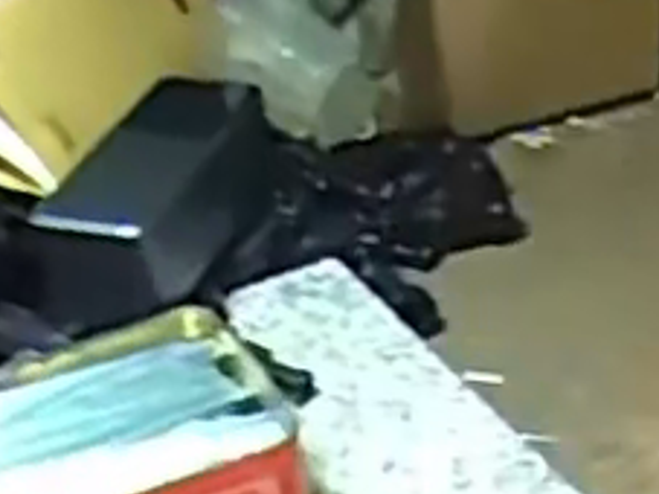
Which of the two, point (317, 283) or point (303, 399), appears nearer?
point (303, 399)

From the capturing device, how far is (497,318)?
714 mm

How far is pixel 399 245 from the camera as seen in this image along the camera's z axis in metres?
0.774

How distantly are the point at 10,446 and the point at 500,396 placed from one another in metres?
0.212

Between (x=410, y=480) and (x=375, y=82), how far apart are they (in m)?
0.277

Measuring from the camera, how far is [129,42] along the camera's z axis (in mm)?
891

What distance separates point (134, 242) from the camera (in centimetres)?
66.4

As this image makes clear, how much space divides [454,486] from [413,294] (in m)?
0.141

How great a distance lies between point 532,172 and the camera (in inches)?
33.07

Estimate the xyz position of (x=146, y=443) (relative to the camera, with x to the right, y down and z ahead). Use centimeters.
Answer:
(-6.6, 7.1, 59.5)

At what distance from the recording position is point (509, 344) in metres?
0.700

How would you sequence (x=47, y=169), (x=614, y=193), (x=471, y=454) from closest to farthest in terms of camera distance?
1. (x=471, y=454)
2. (x=47, y=169)
3. (x=614, y=193)

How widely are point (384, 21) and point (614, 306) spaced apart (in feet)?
0.597

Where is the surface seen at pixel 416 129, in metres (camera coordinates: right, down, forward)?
(0.046, -0.062, 0.871)

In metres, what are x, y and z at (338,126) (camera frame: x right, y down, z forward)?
(0.005, -0.059, 0.819)

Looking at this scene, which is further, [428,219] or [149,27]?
[149,27]

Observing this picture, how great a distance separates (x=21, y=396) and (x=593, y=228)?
31.2 centimetres

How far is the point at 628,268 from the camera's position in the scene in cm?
74.8

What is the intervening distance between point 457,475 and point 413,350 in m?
0.080

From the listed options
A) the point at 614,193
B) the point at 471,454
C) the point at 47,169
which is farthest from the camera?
the point at 614,193

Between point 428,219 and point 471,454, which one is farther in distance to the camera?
point 428,219

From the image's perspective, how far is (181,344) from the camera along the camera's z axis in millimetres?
631

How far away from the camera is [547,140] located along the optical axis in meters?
0.888
